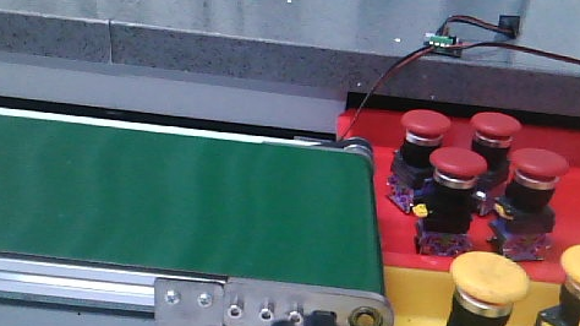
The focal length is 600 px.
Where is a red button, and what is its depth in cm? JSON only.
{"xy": [463, 164], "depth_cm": 39.7}
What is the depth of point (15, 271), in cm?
28.9
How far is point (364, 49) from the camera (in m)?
0.544
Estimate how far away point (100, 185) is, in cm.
34.9
